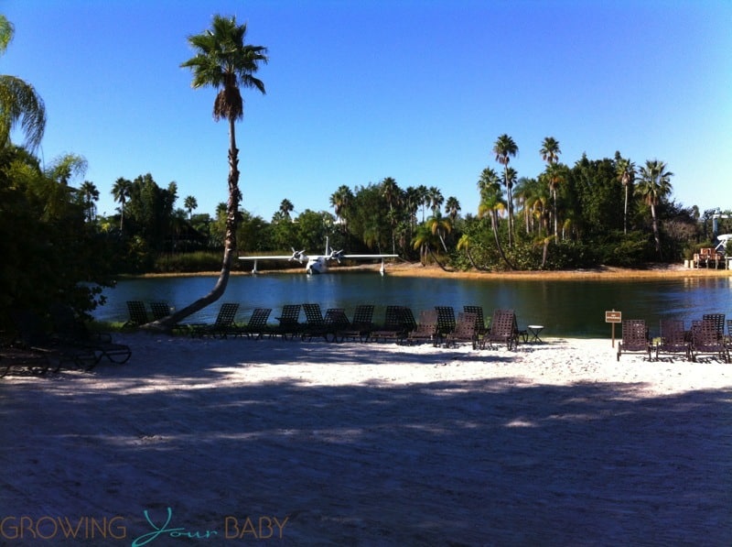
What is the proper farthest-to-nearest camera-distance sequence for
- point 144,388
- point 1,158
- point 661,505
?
point 1,158, point 144,388, point 661,505

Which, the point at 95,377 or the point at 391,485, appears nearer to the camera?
the point at 391,485

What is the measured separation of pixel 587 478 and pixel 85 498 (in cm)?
412

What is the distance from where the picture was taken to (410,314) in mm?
16484

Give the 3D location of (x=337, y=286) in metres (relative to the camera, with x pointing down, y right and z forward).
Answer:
(1.25, -2.82, 59.16)

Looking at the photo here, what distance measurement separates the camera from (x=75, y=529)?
3.97m

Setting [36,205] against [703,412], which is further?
[36,205]

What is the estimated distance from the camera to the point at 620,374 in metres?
10.2

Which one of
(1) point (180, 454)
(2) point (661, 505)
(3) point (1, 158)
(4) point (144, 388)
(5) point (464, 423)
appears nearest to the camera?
(2) point (661, 505)

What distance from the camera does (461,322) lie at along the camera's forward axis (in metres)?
14.6

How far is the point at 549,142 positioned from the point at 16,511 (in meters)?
81.7

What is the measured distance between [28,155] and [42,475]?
14518mm

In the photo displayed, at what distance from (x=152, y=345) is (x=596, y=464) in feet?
35.1

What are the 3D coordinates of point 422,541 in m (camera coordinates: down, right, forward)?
(1.73, 0.36, 3.92)

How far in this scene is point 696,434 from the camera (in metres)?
6.62

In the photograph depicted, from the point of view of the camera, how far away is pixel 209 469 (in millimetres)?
5273

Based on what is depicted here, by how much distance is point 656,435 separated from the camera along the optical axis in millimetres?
6637

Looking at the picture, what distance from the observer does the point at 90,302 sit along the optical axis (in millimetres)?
14375

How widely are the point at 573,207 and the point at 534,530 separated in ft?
265

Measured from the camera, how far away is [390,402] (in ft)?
26.5

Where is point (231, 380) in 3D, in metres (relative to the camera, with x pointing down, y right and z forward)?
(1.68, -2.12, 9.50)

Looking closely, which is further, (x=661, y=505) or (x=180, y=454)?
(x=180, y=454)

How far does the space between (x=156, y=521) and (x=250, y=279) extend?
69617 millimetres
